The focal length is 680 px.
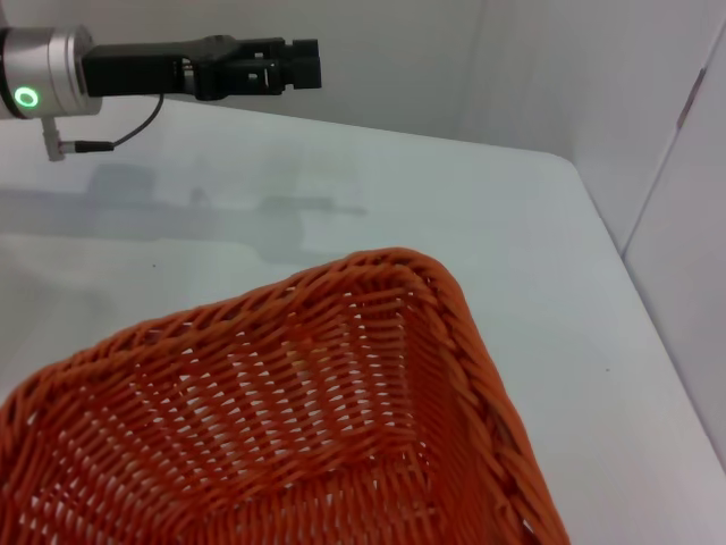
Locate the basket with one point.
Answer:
[339,420]

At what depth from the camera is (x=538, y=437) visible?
0.44 metres
